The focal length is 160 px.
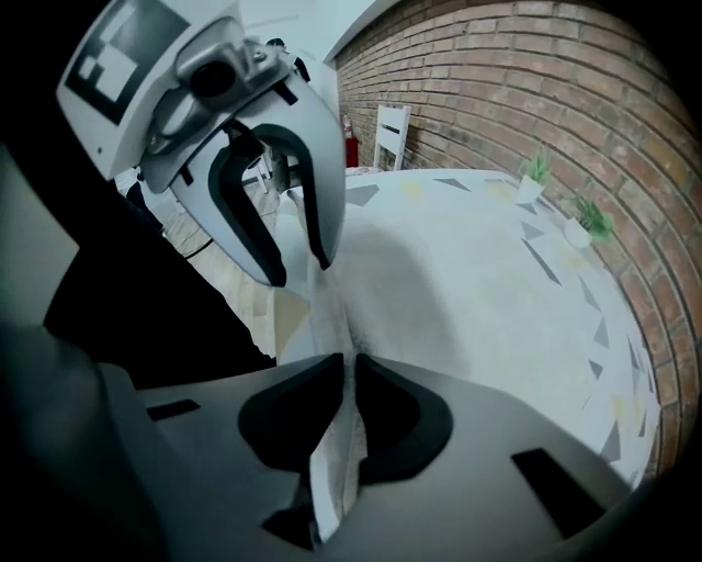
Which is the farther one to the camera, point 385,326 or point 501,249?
point 501,249

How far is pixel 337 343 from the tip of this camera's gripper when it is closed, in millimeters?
25

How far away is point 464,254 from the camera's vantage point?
0.164 metres

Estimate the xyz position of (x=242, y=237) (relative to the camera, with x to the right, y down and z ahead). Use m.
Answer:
(-0.065, -0.023, 0.086)

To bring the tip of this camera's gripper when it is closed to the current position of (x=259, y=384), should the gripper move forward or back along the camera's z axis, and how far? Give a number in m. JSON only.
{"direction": "back", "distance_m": 0.051}

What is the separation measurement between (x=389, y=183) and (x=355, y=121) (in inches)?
63.64

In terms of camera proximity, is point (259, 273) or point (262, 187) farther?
point (262, 187)

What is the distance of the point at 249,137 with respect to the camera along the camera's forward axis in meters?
0.067

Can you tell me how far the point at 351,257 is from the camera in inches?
6.53

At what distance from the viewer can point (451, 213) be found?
0.207 m

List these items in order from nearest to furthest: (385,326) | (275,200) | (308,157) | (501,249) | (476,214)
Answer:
(308,157) → (385,326) → (501,249) → (476,214) → (275,200)

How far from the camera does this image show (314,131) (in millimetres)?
66

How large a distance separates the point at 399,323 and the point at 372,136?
1.458 metres

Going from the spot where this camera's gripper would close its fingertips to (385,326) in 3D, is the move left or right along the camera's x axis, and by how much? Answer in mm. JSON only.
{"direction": "right", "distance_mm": 31}

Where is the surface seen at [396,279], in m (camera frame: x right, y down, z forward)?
(0.039, 0.003, 0.149)

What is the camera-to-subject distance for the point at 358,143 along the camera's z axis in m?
1.373

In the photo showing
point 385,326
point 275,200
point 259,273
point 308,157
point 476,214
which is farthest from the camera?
point 275,200

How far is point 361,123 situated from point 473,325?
1.704 metres

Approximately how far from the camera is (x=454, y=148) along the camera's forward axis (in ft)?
1.578

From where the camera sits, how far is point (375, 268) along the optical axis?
157 millimetres

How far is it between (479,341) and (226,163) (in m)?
0.209

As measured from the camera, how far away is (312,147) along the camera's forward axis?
71 mm

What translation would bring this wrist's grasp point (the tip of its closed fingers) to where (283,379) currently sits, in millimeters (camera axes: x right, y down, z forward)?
(-24, -7, -43)

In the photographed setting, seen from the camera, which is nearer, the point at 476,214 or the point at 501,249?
the point at 501,249

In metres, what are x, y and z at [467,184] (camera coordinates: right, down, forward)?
(0.224, -0.179, 0.266)

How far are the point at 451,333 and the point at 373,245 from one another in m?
0.112
